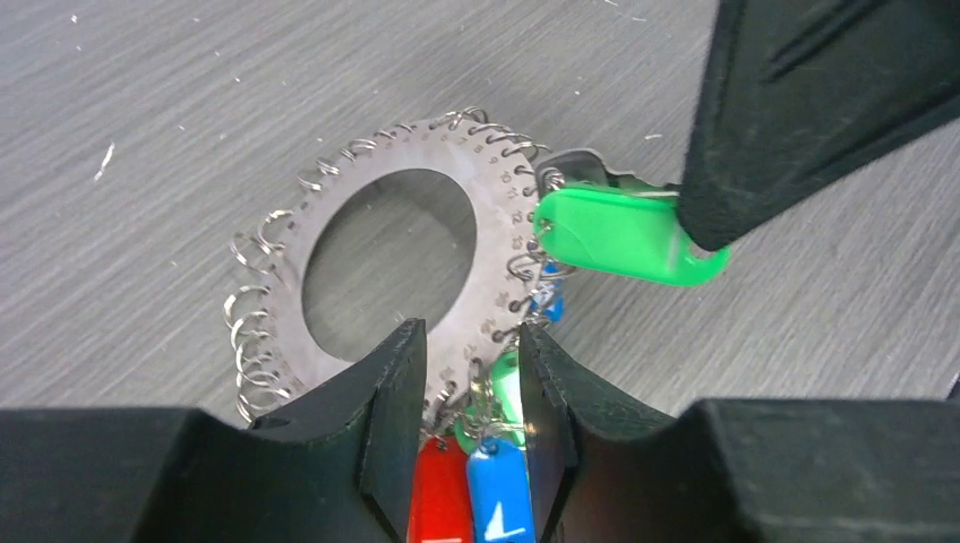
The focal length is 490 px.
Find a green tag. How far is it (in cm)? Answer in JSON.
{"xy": [615, 232], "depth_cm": 12.0}
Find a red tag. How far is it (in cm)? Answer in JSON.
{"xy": [442, 517], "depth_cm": 17.2}
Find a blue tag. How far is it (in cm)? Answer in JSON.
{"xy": [502, 503], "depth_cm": 17.1}
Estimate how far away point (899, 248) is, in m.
0.24
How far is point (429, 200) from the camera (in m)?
0.25
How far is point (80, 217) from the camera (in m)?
0.24
